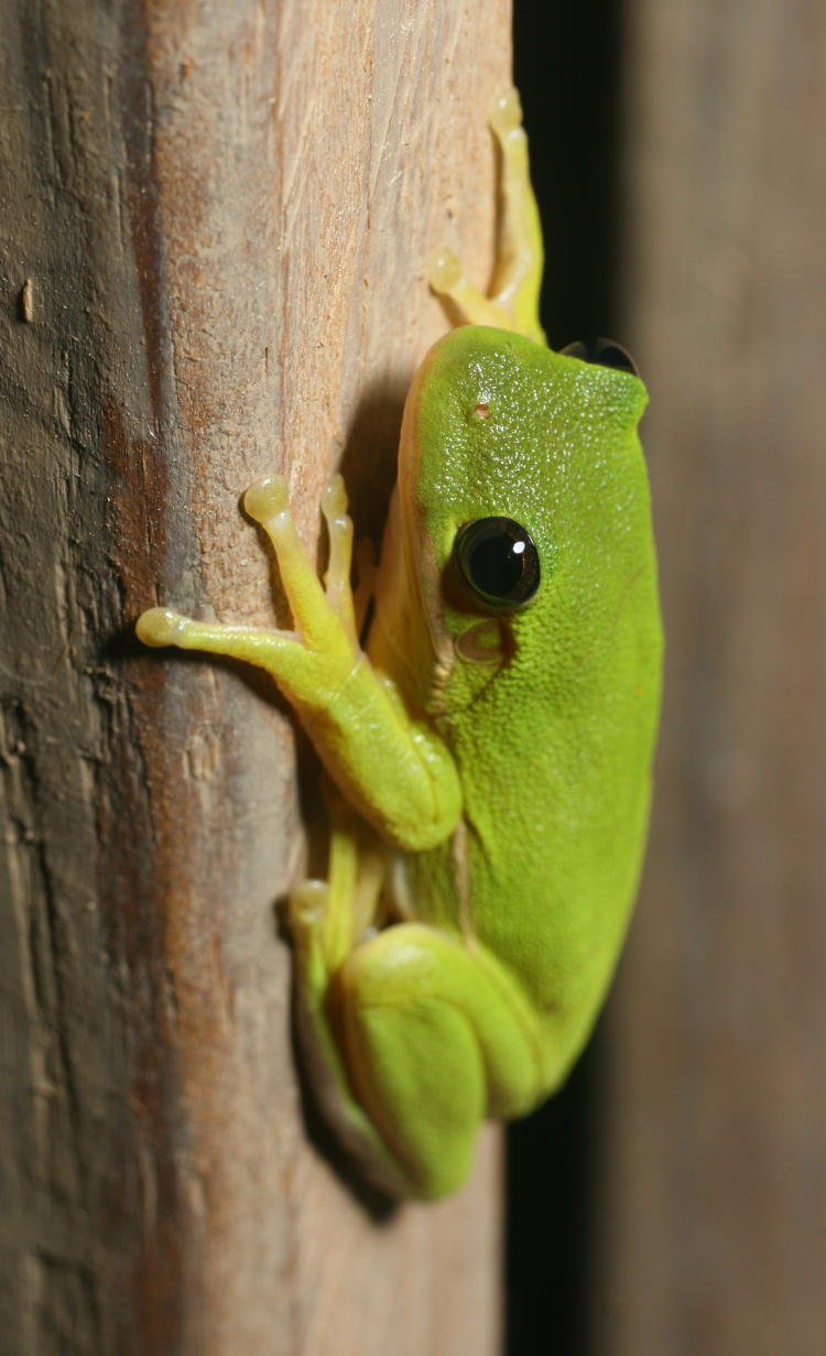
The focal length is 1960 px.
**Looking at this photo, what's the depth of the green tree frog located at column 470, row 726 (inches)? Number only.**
4

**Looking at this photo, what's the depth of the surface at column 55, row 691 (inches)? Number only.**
4

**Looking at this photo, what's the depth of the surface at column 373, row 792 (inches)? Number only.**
4

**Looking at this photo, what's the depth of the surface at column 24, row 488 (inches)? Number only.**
3

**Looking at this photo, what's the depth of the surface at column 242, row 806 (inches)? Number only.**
4

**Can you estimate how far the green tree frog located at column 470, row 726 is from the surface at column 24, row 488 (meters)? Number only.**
0.03

